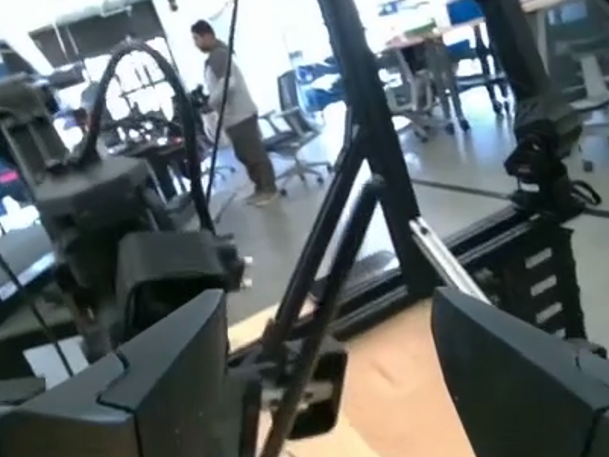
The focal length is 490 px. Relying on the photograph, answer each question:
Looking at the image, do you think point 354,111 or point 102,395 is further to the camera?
point 354,111

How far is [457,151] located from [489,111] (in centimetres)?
101.0

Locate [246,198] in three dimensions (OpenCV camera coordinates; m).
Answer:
(-0.578, -0.303, 4.863)

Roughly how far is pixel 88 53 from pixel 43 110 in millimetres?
5274

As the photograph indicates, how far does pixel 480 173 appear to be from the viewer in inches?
135.67

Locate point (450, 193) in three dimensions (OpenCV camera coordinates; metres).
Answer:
(0.985, -0.239, 3.388)

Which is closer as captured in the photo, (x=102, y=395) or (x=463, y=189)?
(x=102, y=395)

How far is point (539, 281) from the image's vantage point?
70.1 cm

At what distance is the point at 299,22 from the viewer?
4841 millimetres

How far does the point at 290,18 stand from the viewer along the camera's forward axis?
4827mm

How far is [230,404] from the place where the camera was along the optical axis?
0.22 meters

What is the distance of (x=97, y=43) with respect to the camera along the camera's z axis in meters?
4.95

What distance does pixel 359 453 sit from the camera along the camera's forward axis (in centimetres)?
44.2

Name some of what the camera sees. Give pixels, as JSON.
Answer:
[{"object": "person", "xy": [240, 91]}]

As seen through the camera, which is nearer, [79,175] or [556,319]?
[79,175]

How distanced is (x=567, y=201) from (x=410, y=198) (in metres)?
0.26

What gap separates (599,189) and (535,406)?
3.19 meters

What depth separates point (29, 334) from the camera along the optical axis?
879mm
